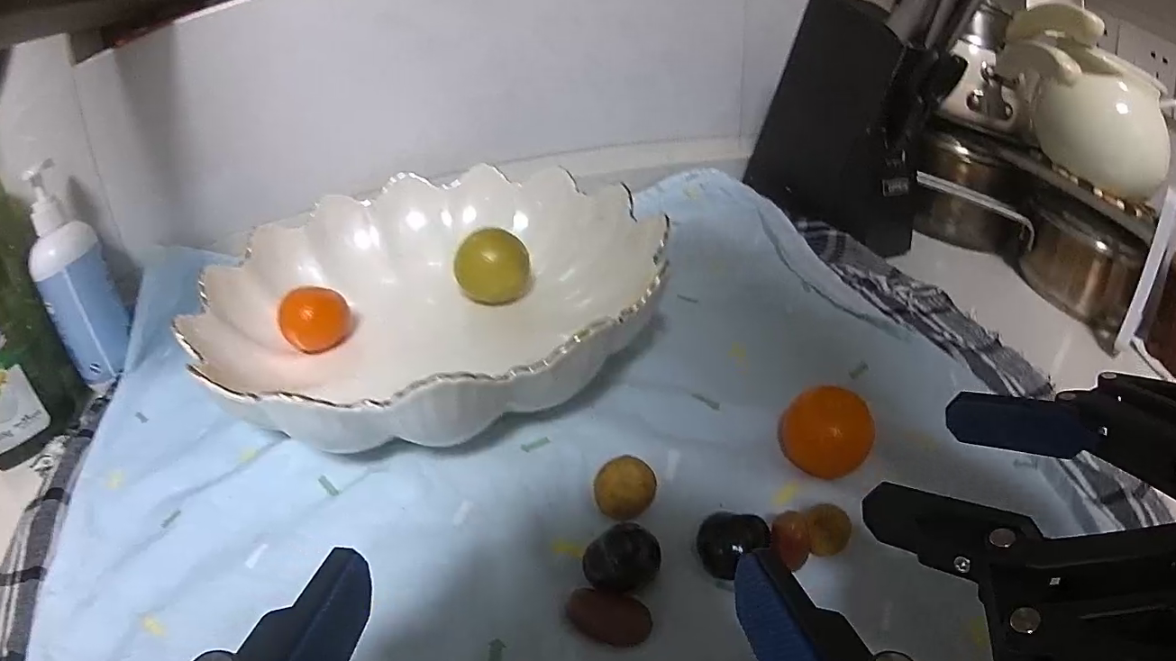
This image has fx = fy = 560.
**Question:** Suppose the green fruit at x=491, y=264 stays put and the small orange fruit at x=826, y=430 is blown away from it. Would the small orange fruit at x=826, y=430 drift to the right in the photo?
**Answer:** Yes

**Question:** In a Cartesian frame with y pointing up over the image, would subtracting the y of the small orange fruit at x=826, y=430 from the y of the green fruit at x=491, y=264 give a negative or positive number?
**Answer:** Positive

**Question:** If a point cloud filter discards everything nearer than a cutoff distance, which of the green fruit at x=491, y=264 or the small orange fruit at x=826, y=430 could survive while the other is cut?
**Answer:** The green fruit

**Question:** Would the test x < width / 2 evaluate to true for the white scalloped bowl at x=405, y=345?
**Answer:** Yes

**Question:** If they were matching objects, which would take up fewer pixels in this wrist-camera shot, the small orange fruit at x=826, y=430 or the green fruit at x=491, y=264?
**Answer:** The green fruit

